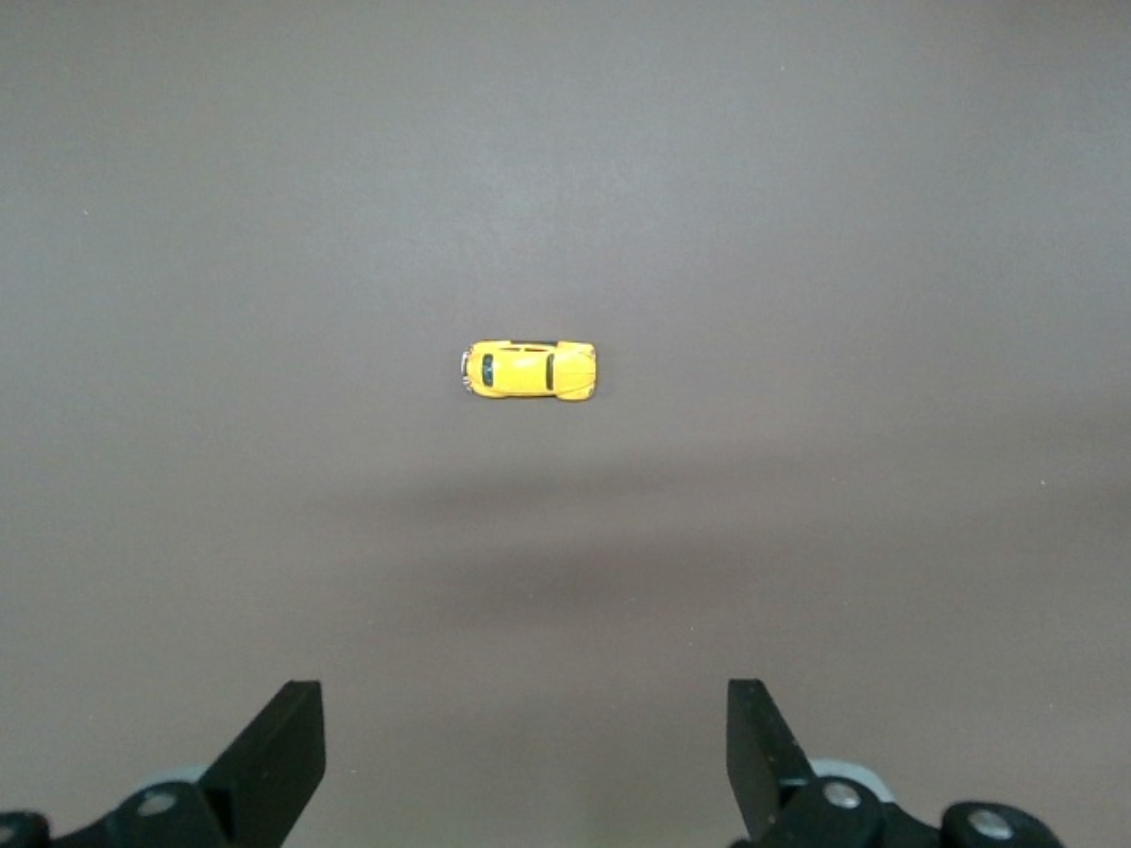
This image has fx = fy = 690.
How long do you think the yellow beetle car is? (in millimeters) Answer: 109
In this image, is the yellow beetle car narrower than 80 millimetres? Reply YES or NO. Answer: YES
